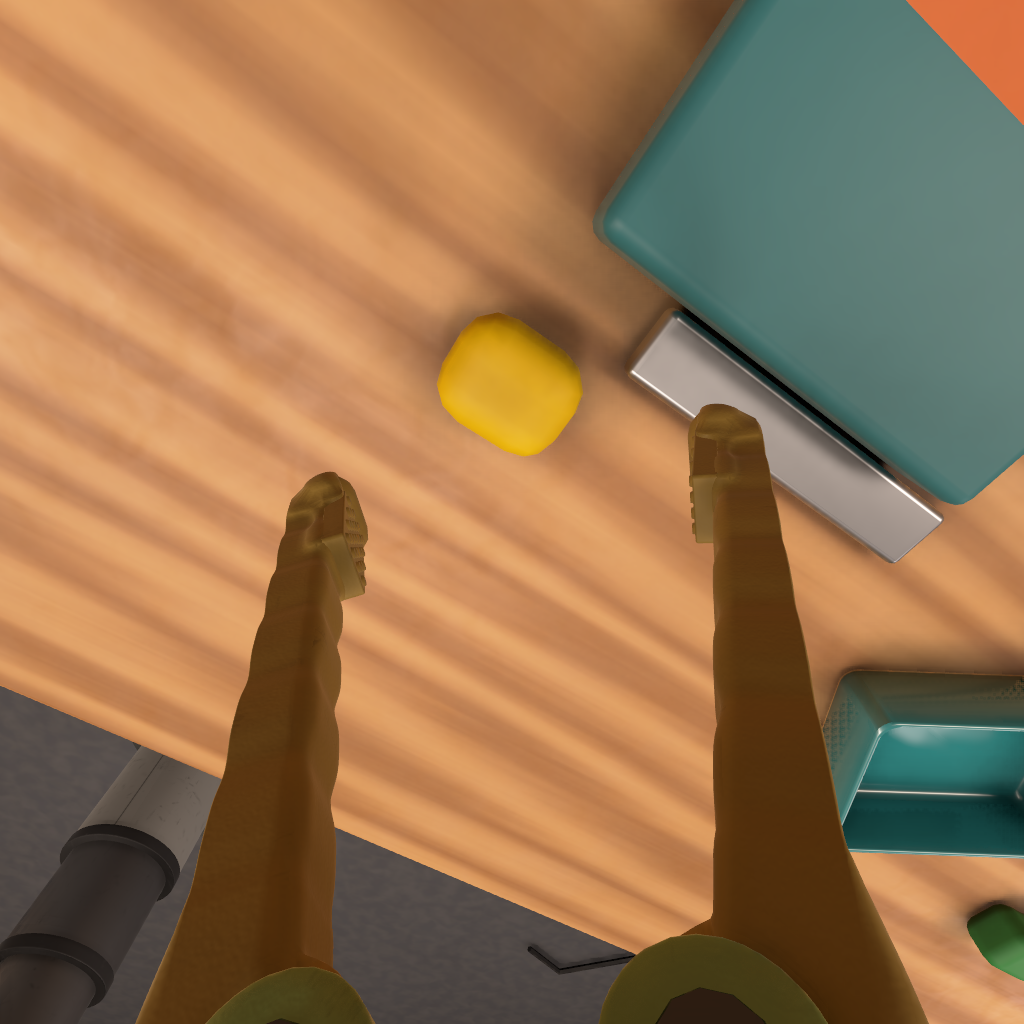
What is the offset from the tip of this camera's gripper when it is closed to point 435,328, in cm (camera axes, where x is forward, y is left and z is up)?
(9.5, 3.8, 7.4)

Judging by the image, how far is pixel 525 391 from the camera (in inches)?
9.23

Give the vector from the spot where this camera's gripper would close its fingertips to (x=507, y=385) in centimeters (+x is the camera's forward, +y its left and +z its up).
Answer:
(6.0, 0.4, 4.0)

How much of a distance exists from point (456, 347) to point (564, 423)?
2.17 inches

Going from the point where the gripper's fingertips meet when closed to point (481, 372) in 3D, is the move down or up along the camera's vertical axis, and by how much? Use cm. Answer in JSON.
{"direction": "up", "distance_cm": 4.5}

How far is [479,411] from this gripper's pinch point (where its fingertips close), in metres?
0.075

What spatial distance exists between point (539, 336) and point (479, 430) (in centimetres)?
4.7

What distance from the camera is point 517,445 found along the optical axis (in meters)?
0.248

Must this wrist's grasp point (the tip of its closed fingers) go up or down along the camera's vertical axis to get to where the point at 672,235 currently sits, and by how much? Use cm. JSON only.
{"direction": "up", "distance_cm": 8.7}

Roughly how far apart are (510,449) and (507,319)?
0.054 metres

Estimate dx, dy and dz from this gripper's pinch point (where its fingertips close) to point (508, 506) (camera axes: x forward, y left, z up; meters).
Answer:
(0.135, 0.004, -0.008)

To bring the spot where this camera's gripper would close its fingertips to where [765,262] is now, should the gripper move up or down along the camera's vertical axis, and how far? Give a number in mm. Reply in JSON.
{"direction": "up", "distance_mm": 78}

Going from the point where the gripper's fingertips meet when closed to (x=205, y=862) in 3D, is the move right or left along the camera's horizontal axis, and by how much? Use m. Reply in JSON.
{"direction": "left", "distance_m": 0.038}

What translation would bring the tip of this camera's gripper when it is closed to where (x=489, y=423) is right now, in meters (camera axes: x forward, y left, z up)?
(0.069, 0.012, 0.027)

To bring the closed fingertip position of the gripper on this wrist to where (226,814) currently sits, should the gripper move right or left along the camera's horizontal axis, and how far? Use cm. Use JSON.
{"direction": "left", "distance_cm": 3.8}

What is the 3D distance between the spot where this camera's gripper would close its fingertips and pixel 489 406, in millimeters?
73

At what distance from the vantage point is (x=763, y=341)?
22.0 cm

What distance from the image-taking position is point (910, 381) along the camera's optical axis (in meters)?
0.224

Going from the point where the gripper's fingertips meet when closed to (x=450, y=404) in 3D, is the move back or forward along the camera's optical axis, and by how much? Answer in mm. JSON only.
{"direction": "forward", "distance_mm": 69}

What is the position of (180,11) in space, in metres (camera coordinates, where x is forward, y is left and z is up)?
(0.218, 0.125, 0.188)
